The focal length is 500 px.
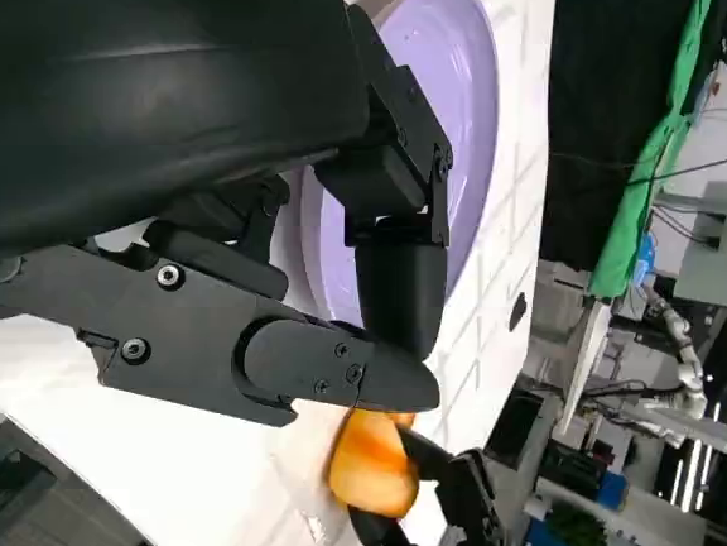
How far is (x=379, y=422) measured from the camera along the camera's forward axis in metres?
0.335

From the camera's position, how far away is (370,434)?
0.329 m

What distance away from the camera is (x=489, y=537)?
325mm

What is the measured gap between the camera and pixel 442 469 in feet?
1.105

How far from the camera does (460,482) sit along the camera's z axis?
12.98 inches
